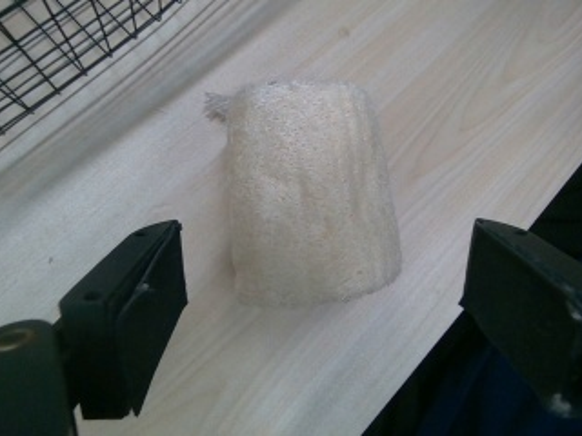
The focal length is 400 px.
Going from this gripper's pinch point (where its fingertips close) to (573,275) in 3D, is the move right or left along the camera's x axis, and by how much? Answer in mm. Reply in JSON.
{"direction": "right", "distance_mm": 42}

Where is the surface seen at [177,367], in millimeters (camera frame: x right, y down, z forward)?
(-51, 67, 174)

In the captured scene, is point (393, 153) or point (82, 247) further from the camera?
point (393, 153)

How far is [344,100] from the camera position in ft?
0.45

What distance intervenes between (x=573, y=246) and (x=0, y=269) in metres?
0.35

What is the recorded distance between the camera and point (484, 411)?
0.25 metres

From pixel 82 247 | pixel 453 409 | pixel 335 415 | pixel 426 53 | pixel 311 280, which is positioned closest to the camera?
pixel 311 280

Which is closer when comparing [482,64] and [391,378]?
[391,378]

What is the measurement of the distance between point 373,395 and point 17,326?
0.17m

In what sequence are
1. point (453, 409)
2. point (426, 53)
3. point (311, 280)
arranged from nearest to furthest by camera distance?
point (311, 280)
point (426, 53)
point (453, 409)

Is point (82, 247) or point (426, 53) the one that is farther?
point (426, 53)

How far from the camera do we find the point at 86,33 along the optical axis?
0.17 m

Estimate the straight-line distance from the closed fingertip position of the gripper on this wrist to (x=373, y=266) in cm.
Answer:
2.7

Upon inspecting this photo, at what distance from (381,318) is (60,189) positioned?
16.0 cm

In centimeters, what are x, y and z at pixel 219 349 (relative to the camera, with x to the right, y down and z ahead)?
(-3.3, 6.0, 18.0)

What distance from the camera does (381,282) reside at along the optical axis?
0.13m

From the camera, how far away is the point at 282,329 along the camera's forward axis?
0.19m

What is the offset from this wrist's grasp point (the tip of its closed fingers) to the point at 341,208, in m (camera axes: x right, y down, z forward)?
(0.008, -0.011, 0.017)

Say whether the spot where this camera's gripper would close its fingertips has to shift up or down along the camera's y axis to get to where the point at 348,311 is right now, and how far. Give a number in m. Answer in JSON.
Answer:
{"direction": "down", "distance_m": 0.039}

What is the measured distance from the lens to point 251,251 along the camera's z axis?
0.452 feet

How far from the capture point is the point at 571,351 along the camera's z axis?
6.6 centimetres

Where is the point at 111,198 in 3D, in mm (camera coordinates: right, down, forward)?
(-77, -8, 169)

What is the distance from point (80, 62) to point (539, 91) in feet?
0.81

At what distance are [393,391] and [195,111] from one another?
16.9 cm

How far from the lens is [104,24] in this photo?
16.8 centimetres

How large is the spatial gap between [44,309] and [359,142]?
0.14 m

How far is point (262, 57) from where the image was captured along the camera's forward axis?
18.9cm
